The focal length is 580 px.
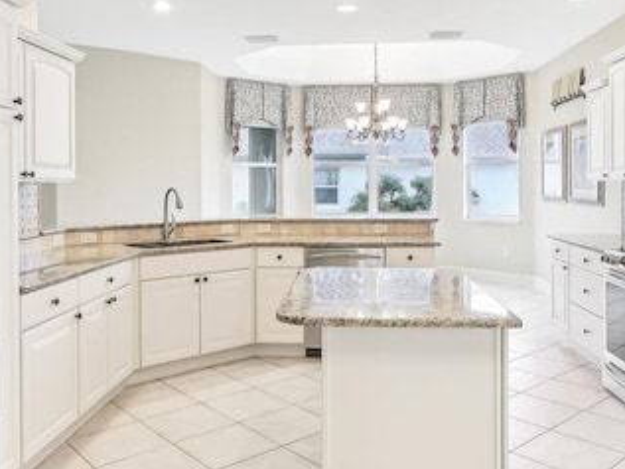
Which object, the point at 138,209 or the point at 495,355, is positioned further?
the point at 138,209

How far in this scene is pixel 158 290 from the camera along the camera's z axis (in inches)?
155

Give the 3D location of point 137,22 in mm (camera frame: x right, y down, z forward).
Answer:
(-1550, -1886, 5041)

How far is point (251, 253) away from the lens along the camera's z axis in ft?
14.3

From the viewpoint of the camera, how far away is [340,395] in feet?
6.62

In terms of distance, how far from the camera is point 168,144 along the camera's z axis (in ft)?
21.6

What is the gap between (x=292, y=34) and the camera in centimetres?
540

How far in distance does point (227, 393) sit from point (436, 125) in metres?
5.20

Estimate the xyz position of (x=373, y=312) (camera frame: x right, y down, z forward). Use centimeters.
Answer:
(20, 25, 191)

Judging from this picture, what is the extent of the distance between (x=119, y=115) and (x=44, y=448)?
4.18 metres

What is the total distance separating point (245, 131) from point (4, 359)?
561cm

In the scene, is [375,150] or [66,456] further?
[375,150]

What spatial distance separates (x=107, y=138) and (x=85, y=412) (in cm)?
369

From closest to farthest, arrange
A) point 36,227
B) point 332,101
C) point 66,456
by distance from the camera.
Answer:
1. point 66,456
2. point 36,227
3. point 332,101

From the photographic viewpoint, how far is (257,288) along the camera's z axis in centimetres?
440

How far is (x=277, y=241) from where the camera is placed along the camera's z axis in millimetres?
4467

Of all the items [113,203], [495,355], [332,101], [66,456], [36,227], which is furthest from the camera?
[332,101]

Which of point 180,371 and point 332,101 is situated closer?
point 180,371

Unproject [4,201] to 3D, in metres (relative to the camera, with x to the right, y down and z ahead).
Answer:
(-1.25, -0.14, 2.39)

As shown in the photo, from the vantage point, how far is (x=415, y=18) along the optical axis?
485 cm

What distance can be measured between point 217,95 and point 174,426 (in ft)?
16.0

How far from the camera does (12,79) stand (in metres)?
2.43

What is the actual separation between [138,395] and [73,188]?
297 centimetres
